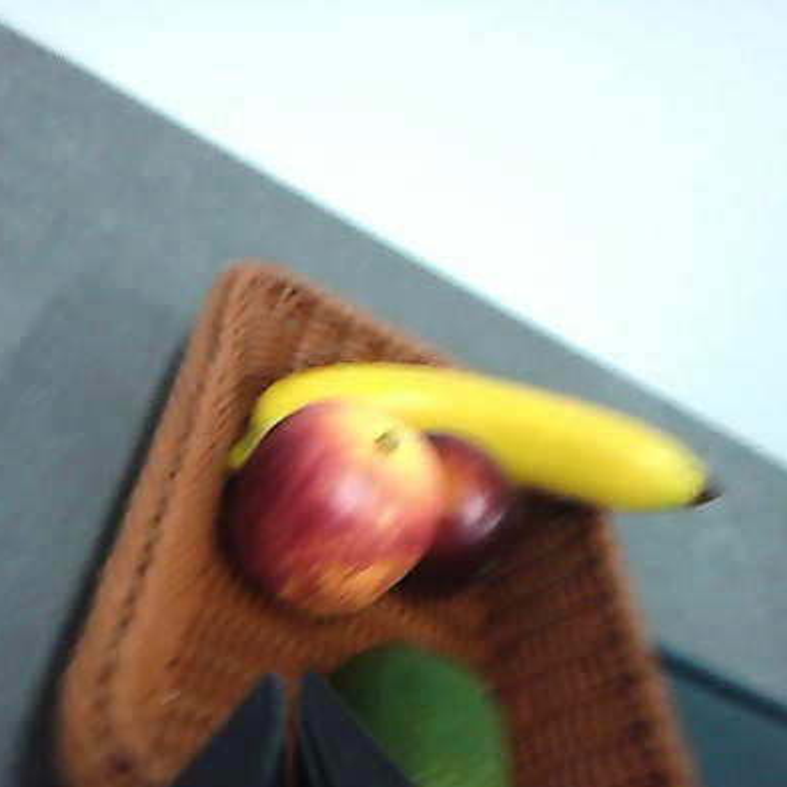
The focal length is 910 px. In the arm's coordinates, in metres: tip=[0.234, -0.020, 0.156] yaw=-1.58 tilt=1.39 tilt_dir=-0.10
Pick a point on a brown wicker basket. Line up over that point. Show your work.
Brown wicker basket: pixel (131, 663)
Going straight down, the gripper lands: below the image
Error right in the image: about -0.008 m
Error up in the image: about 0.065 m
Image right, in the arm's axes = (cos(yaw), sin(yaw)) = (cos(-1.58), sin(-1.58)) = (-0.009, -1.000)
Image up, in the arm's axes = (-sin(yaw), cos(yaw)) = (1.000, -0.009)
Move = error right * image right + error up * image up = -0.008 * (-0.009, -1.000) + 0.065 * (1.000, -0.009) = (0.065, 0.007) m
Goal = tip + move = (0.234, -0.020) + (0.065, 0.007) = (0.299, -0.013) m
Distance to move = sqrt(0.065^2 + 0.007^2) = 0.065 m
Lined up before the move (within 0.02 m)? 0.065 >= 0.02, so no
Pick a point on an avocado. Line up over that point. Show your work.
Avocado: pixel (435, 739)
Going straight down, the gripper lands: below the image
Error right in the image: about 0.079 m
Error up in the image: about 0.082 m
Image right, in the arm's axes = (cos(yaw), sin(yaw)) = (cos(-1.58), sin(-1.58)) = (-0.009, -1.000)
Image up, in the arm's axes = (-sin(yaw), cos(yaw)) = (1.000, -0.009)
Move = error right * image right + error up * image up = 0.079 * (-0.009, -1.000) + 0.082 * (1.000, -0.009) = (0.081, -0.080) m
Goal = tip + move = (0.234, -0.020) + (0.081, -0.080) = (0.315, -0.100) m
Distance to move = sqrt(0.081^2 + (-0.080)^2) = 0.114 m
Lined up before the move (within 0.02 m)? 0.114 >= 0.02, so no
